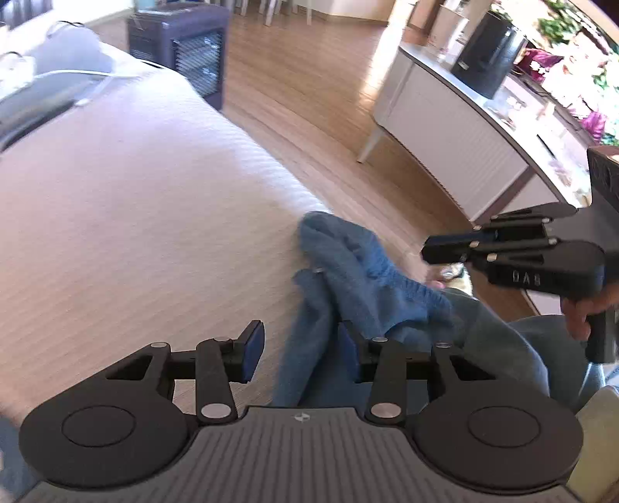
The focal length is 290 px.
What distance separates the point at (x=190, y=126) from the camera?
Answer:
27.8 centimeters
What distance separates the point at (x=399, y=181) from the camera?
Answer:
96.2 centimeters
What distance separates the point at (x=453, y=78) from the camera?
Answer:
54.9 centimeters
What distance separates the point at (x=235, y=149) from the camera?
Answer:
28.6 centimeters
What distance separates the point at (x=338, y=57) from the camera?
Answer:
151.0 centimeters
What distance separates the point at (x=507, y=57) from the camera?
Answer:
42.8 centimeters
